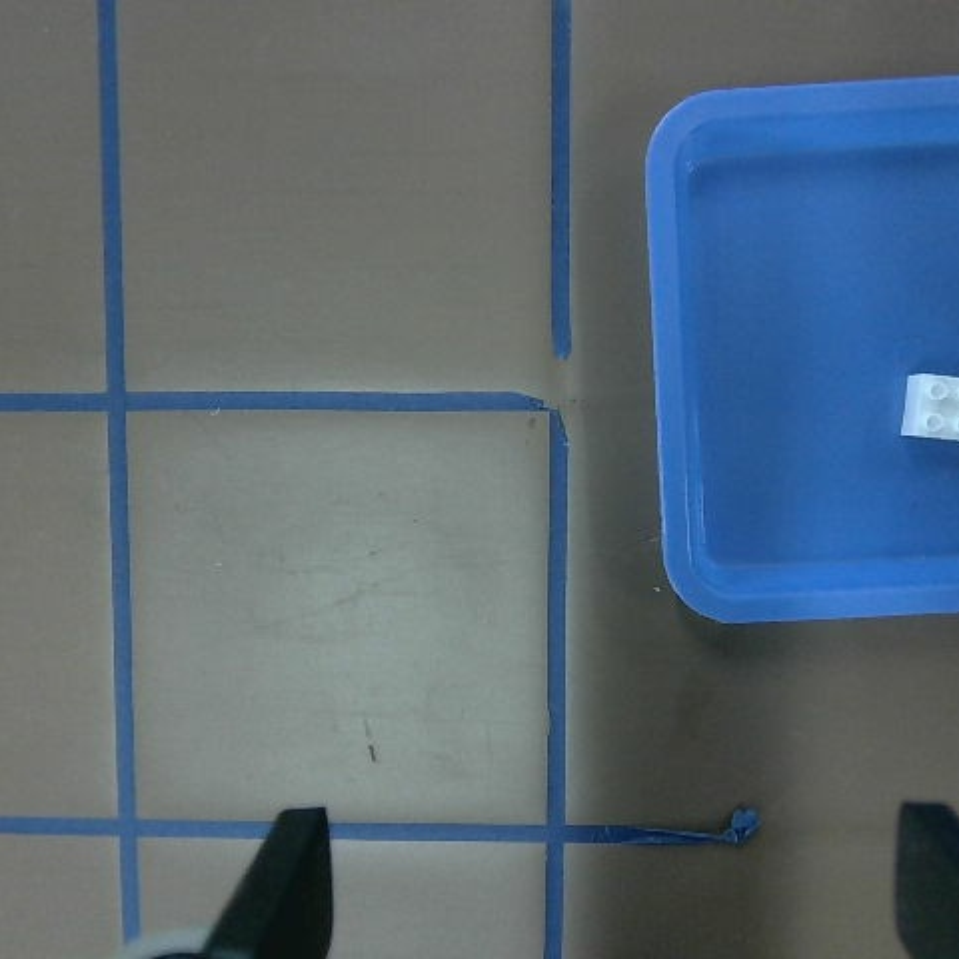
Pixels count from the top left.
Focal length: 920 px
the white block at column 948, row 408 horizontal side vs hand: Right
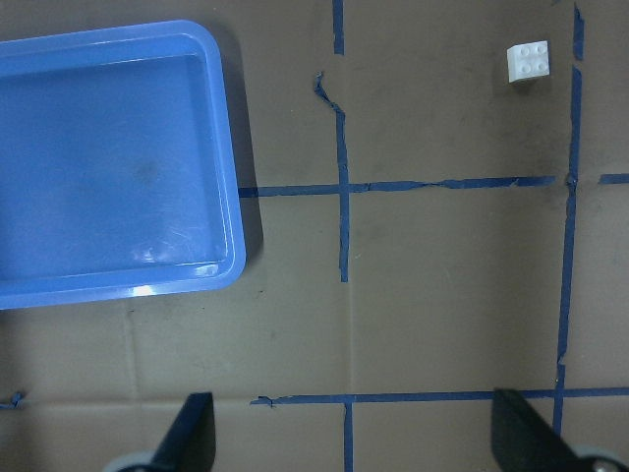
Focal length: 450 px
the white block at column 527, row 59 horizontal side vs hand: Right
